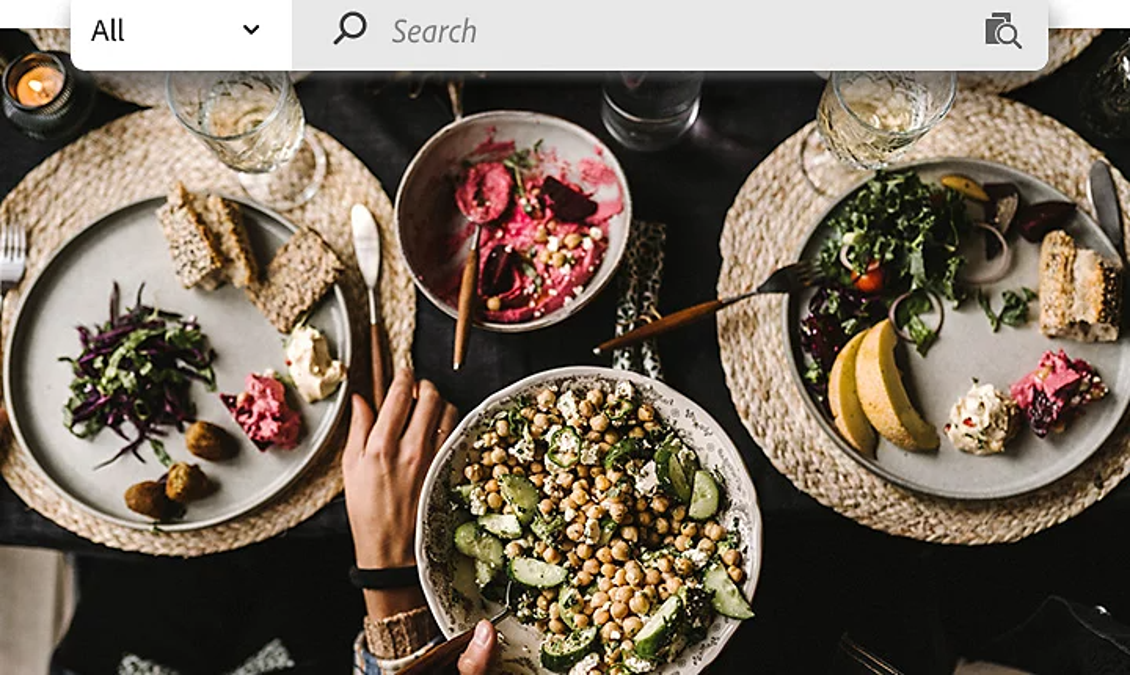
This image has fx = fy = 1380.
Looking at this picture, how long is the metal fork at [713, 306] in inches? A rough figure will do. Answer in JSON. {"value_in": 7}
How broad is the wine glass at [253, 132] in inches? A rough figure will do. Answer in JSON. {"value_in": 3}
For a 5 in opening, is the stemmed glass at [871, 123] narrow enough? Answer in JSON. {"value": true}
Could a parallel gripper set to 3 in close around the white ceramic bowl at [446, 220]? Answer in JSON. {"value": false}
